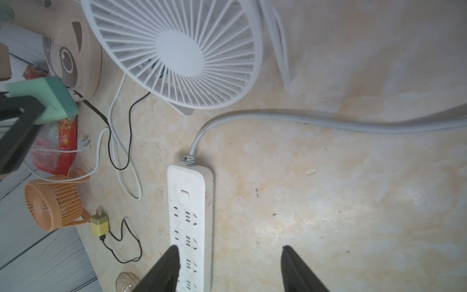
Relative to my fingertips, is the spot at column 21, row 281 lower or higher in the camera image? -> lower
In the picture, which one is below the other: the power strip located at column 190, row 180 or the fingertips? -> the fingertips
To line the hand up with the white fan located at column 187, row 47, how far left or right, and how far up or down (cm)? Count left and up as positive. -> +3.3, +9.8
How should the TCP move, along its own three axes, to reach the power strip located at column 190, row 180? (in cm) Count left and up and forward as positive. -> +5.9, -4.9, +12.5
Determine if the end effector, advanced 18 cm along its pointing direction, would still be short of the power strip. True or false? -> false
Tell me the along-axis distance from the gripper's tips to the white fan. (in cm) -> 7.5
